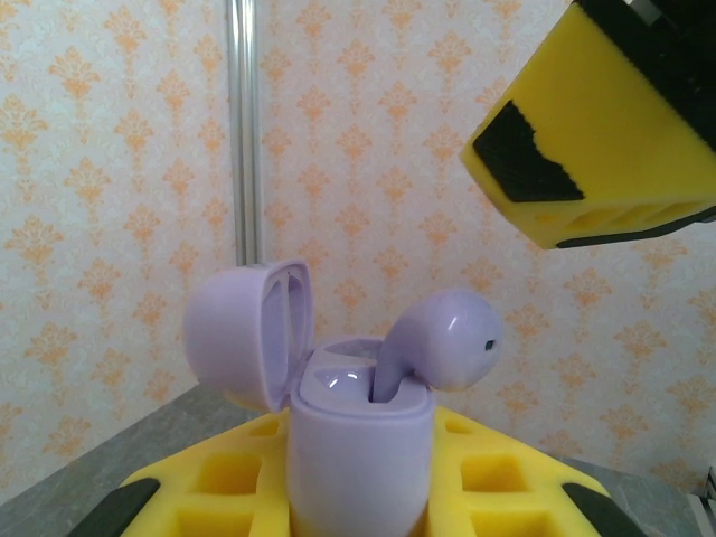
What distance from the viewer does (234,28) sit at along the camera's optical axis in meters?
0.699

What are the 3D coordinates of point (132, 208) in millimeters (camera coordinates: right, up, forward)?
(-297, 82, 591)

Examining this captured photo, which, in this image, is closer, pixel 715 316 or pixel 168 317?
pixel 715 316

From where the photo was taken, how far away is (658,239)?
54.2 cm

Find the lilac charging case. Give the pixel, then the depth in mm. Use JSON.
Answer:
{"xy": [360, 459], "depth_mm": 53}

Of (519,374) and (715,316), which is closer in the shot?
(715,316)

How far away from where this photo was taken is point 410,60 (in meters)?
0.626

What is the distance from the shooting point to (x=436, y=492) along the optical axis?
0.201ft

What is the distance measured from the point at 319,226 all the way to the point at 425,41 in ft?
1.054

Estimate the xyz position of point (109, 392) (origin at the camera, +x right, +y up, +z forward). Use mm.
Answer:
(-330, -166, 592)

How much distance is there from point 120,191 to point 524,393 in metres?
0.636

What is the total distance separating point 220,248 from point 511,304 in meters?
0.482

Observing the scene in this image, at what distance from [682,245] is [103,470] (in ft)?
2.512

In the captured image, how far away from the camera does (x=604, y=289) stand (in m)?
0.581

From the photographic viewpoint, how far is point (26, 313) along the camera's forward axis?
0.484 m

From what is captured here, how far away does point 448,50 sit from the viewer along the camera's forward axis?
60.2cm

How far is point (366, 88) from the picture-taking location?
2.167ft

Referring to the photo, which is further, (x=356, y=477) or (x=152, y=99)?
(x=152, y=99)
